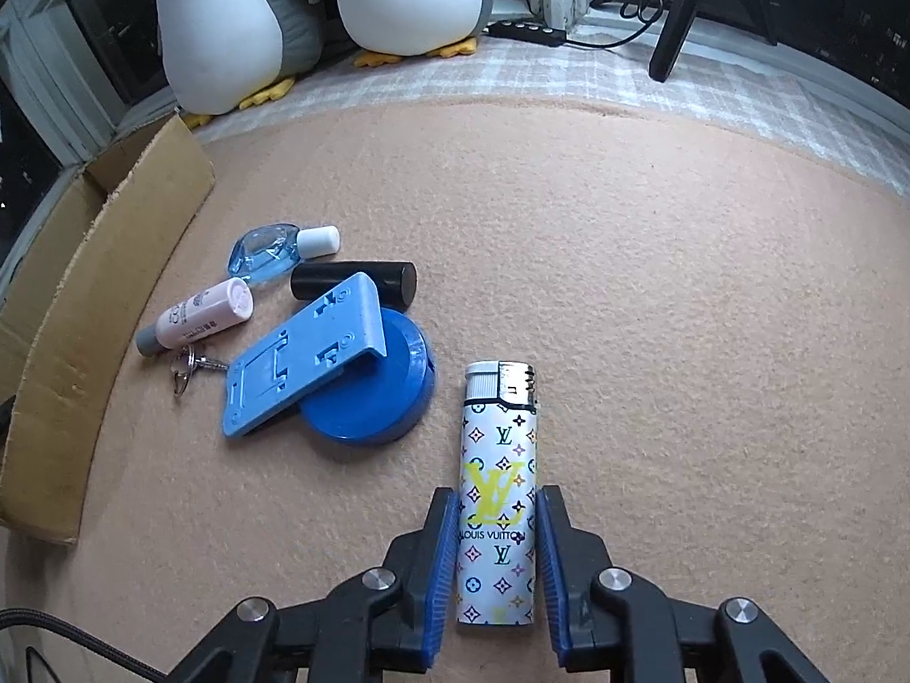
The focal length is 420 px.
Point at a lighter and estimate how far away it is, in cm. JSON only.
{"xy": [495, 561], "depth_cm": 10.8}
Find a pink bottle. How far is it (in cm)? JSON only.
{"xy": [220, 307], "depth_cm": 15.1}
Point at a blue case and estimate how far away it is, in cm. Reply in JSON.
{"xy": [341, 328], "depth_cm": 13.2}
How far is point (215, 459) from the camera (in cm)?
14.3
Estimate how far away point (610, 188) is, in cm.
17.7
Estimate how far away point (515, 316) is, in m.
0.154
